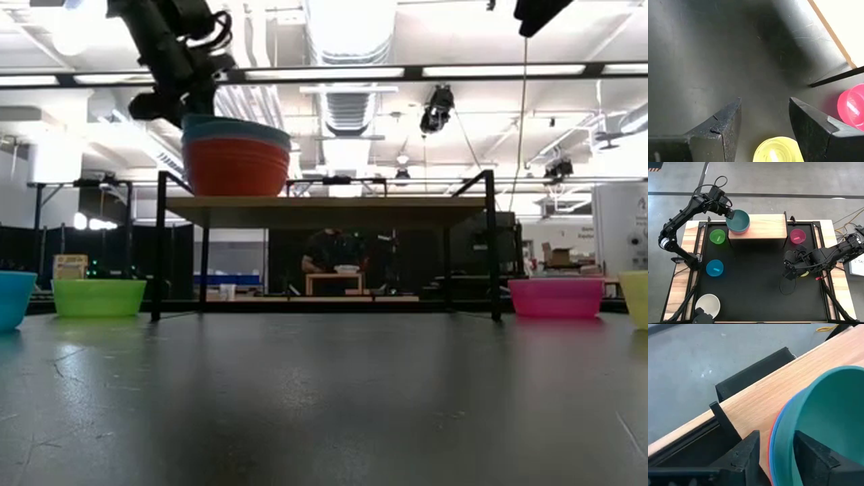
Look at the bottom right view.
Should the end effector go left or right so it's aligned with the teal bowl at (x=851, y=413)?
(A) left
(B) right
B
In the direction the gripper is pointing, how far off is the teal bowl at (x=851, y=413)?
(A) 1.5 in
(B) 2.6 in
B
